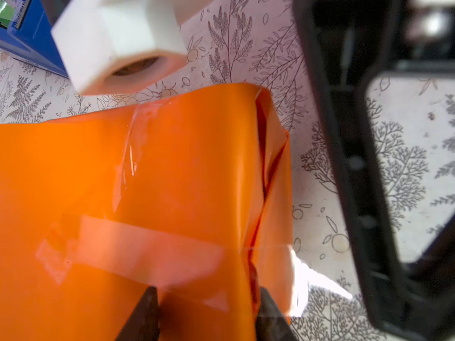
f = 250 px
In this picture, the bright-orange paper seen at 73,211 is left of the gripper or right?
left

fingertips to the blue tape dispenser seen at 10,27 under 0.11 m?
no

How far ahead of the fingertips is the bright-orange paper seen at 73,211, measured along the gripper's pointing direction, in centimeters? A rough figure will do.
3 cm

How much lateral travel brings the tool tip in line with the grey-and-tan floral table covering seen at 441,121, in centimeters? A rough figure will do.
12 cm right

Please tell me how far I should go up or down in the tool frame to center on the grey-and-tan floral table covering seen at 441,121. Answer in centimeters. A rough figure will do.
4 cm up

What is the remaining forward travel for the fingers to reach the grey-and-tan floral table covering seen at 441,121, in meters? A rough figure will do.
0.06 m

